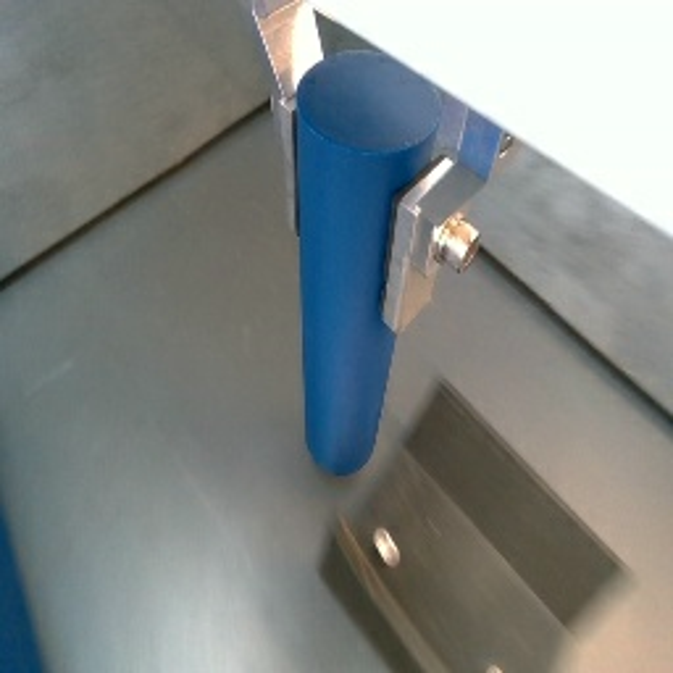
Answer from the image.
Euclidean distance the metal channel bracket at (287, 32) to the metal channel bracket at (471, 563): 217 mm.
